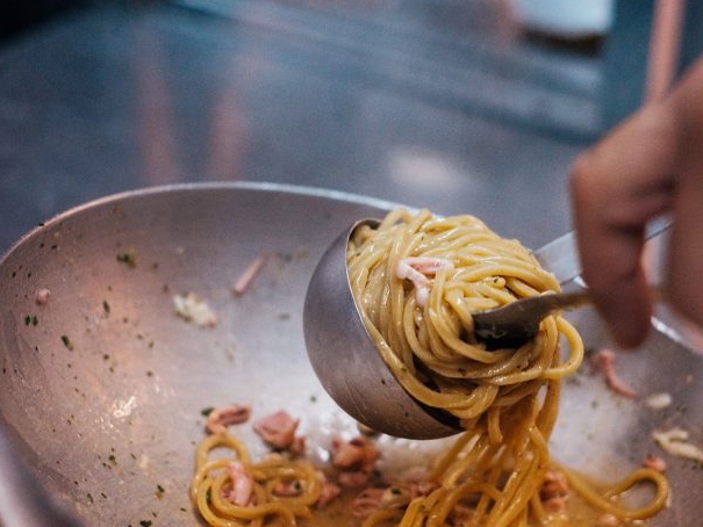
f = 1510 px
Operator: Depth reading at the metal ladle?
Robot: 20.5 in
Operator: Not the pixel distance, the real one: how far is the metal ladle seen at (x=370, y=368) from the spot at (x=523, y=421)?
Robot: 2.7 in
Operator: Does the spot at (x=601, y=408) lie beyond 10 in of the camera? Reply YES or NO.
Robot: YES
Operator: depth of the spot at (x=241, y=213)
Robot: 23.5 in
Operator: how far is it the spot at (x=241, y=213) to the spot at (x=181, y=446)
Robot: 3.8 in
